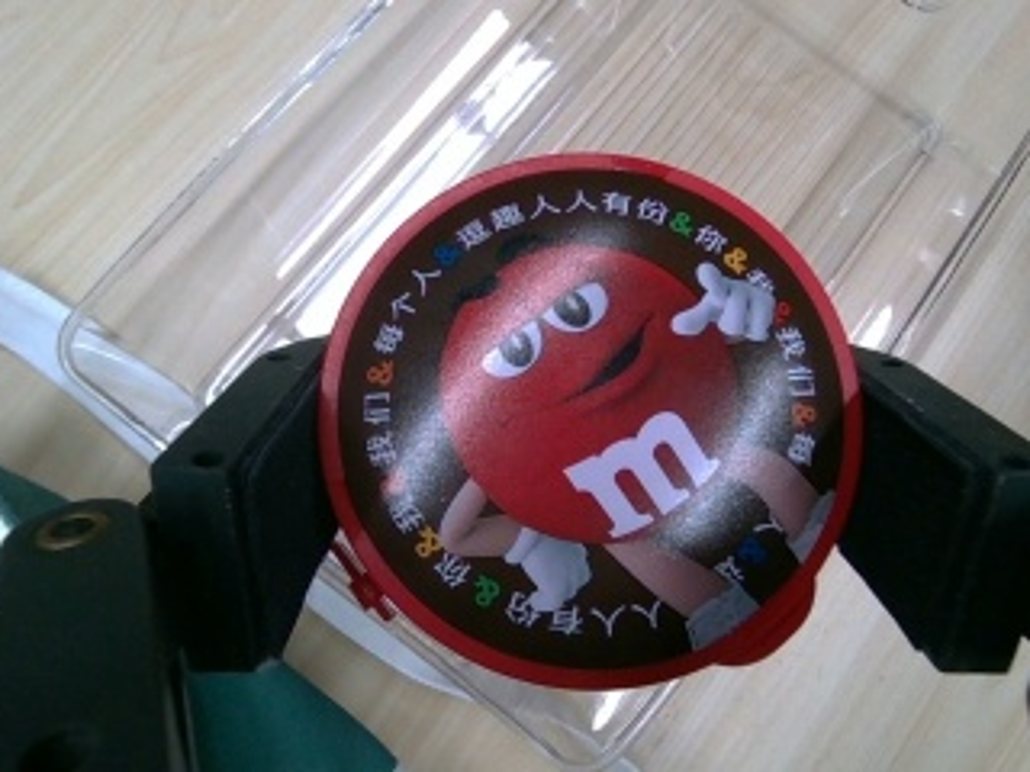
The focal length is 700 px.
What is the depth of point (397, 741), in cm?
21.9
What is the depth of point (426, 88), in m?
0.261
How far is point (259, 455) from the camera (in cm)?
7.2
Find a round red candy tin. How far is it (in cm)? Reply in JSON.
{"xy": [590, 426], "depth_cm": 8.3}
